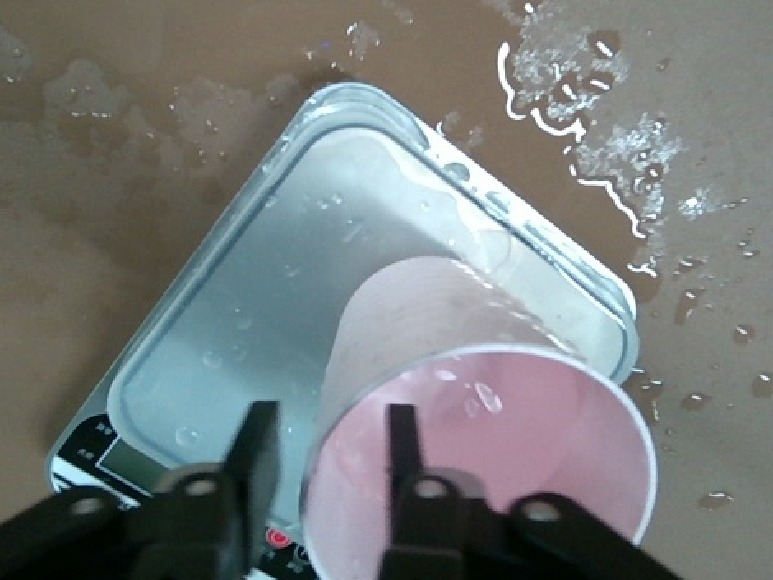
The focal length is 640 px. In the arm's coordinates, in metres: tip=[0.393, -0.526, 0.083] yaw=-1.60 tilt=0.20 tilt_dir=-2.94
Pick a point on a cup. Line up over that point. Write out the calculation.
Cup: pixel (518, 414)
Going straight down, the gripper lands at: (331, 464)
Error right in the image ≈ 0.055 m
Error up in the image ≈ -0.003 m
Image right, in the arm's axes = (cos(yaw), sin(yaw)) = (cos(-1.60), sin(-1.60)) = (-0.029, -1.000)
Image up, in the arm's axes = (-sin(yaw), cos(yaw)) = (1.000, -0.029)
Move = error right × image right + error up × image up = 0.055 × (-0.029, -1.000) + (-0.003) × (1.000, -0.029) = (-0.005, -0.055) m
New position = tip + move = (0.393, -0.526) + (-0.005, -0.055) = (0.388, -0.581) m
Length of the move = √((-0.005)² + (-0.055)²) = 0.055 m
Already lined up (within 0.02 m)? 0.055 ≥ 0.02, so no
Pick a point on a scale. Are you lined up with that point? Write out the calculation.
Scale: pixel (361, 191)
Going straight down, the gripper lands at: (331, 464)
Error right in the image ≈ 0.010 m
Error up in the image ≈ 0.060 m
Image right, in the arm's axes = (cos(yaw), sin(yaw)) = (cos(-1.60), sin(-1.60)) = (-0.029, -1.000)
Image up, in the arm's axes = (-sin(yaw), cos(yaw)) = (1.000, -0.029)
Move = error right × image right + error up × image up = 0.010 × (-0.029, -1.000) + 0.060 × (1.000, -0.029) = (0.060, -0.012) m
New position = tip + move = (0.393, -0.526) + (0.060, -0.012) = (0.453, -0.538) m
Length of the move = √(0.060² + (-0.012)²) = 0.061 m
Lined up (within 0.02 m)? 0.061 ≥ 0.02, so no
